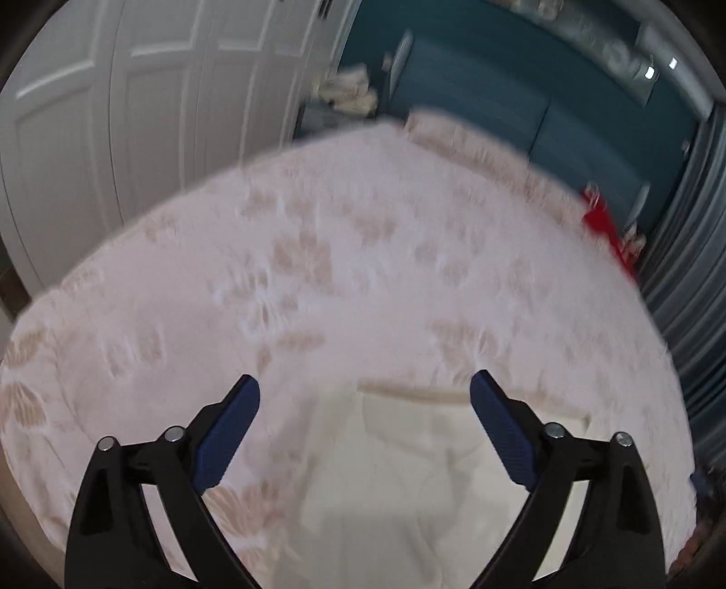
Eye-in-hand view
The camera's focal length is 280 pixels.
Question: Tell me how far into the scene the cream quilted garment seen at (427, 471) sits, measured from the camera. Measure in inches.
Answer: The depth is 8.9 in.

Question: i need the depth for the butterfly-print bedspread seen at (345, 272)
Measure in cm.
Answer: I'd say 38.5 cm.

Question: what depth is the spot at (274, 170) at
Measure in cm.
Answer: Close to 53.4 cm.

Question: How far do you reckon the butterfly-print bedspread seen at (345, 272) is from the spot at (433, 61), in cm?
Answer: I get 163.2 cm.

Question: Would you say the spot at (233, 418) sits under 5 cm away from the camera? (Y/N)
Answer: N

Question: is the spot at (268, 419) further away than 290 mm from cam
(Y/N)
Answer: N

